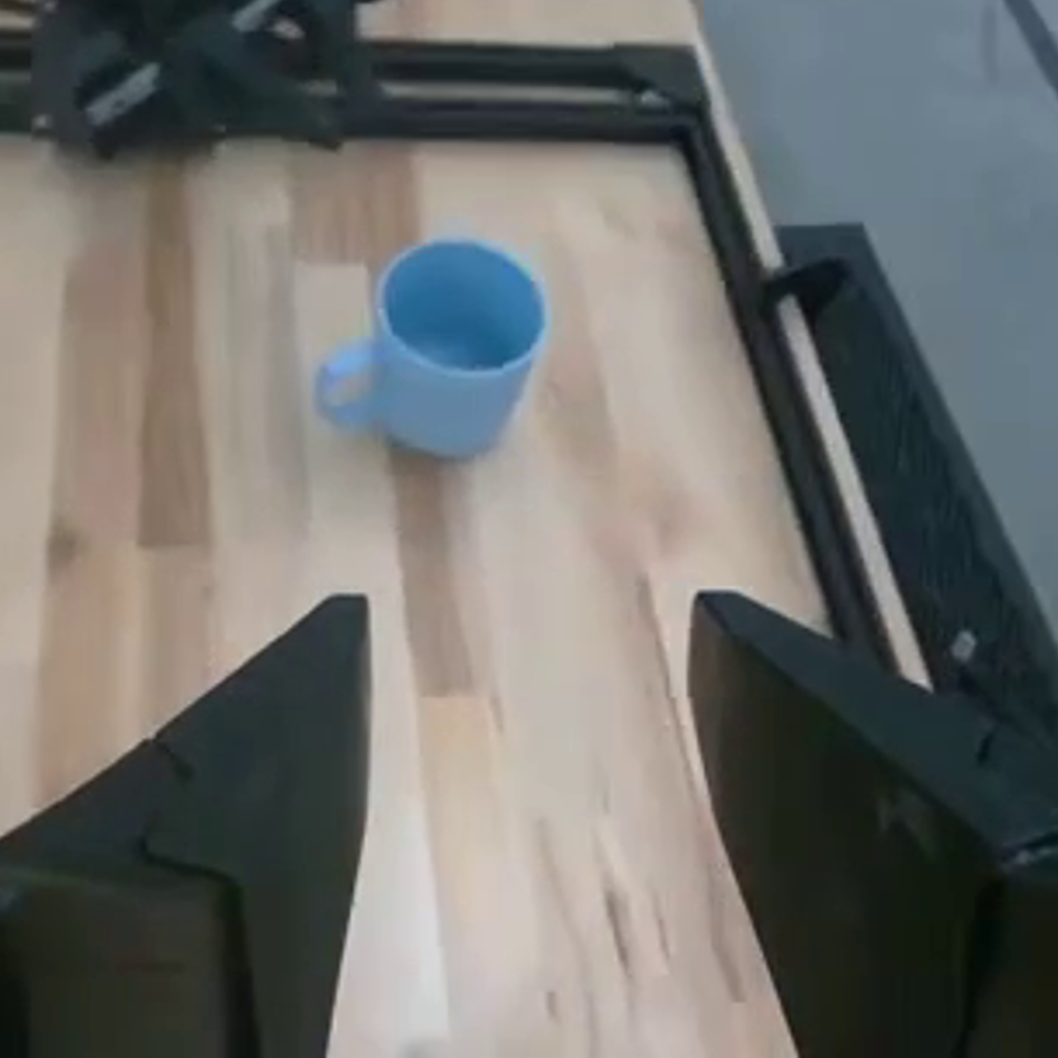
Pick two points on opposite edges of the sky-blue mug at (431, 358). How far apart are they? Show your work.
Real size ≈ 11.2 cm
Edges: (391, 439), (487, 247)
Size in the image = √((487 − 391)² + (439 − 247)²) = 215 px
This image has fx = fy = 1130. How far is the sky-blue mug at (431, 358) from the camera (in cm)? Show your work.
Depth = focal length × real size / size in the image = 1130 × 11.2 / 215 = 58.9 cm
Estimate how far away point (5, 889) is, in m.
0.035
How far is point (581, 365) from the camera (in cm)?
67.1
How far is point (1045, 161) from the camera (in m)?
2.344
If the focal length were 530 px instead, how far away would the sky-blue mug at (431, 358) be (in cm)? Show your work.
Depth = focal length × real size / size in the image = 530 × 11.2 / 215 = 27.6 cm
